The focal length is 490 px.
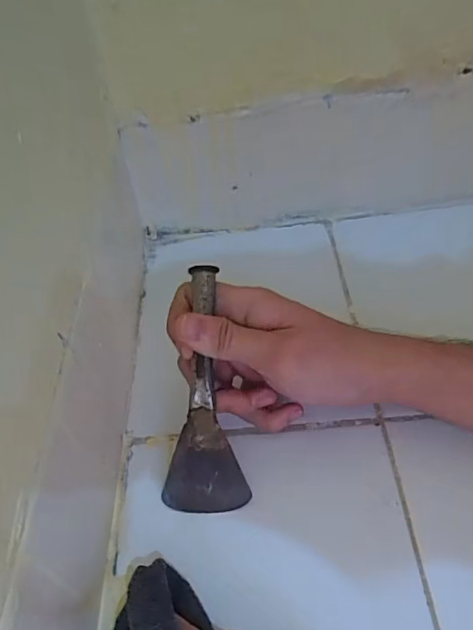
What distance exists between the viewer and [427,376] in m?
0.273

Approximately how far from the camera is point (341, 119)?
0.404 meters

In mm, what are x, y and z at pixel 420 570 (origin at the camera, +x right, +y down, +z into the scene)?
(98, 136, 251)

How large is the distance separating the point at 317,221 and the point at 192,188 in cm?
11.4

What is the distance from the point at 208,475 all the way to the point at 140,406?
17.4cm

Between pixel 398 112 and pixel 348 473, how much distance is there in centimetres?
27.1

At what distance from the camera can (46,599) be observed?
0.188m

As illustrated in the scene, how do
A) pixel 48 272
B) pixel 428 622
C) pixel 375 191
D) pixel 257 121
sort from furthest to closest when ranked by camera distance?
pixel 48 272 → pixel 375 191 → pixel 257 121 → pixel 428 622

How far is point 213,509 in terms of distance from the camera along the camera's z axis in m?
0.279

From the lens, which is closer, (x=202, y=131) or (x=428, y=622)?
(x=428, y=622)

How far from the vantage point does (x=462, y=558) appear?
0.836 feet

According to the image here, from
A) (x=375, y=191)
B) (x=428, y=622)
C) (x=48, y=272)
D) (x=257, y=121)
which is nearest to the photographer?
(x=428, y=622)

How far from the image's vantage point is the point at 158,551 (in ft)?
0.870

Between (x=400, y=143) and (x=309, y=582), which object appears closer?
(x=309, y=582)

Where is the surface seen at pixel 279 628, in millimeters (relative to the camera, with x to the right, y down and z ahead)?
(22, 161, 234)

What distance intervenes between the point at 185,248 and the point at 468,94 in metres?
0.241

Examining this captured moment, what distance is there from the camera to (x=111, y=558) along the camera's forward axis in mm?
263

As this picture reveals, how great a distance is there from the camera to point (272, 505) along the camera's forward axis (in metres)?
0.281

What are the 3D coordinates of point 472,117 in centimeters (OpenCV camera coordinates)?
(17.4, -14.3, 41.0)

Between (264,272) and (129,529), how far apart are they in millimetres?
272

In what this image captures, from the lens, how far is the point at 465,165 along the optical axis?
438mm

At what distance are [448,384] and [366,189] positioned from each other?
22.5cm
